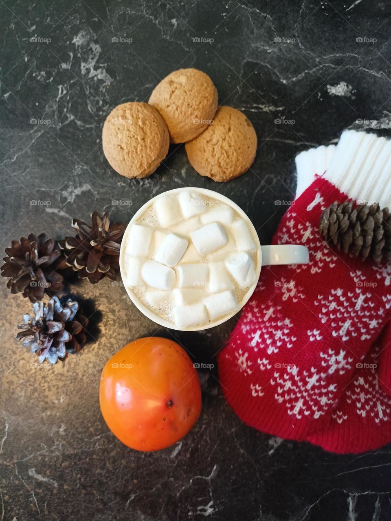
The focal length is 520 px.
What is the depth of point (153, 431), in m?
0.34
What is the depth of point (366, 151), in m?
0.37
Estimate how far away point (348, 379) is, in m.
0.39
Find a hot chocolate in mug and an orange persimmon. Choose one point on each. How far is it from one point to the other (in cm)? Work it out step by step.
Hot chocolate in mug: at (194, 259), depth ≈ 31.9 cm
Orange persimmon: at (150, 394), depth ≈ 33.2 cm
Offset across the image ≈ 9.1 cm
Depth offset = 33.2 - 31.9 = 1.3 cm
Distance = sqrt(offset across the image^2 + depth offset^2) = sqrt(9.1^2 + 1.3^2) = 9.2 cm
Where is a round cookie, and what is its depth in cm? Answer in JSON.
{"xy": [135, 139], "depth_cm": 35.8}
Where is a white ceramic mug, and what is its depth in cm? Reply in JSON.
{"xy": [262, 259], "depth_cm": 32.3}
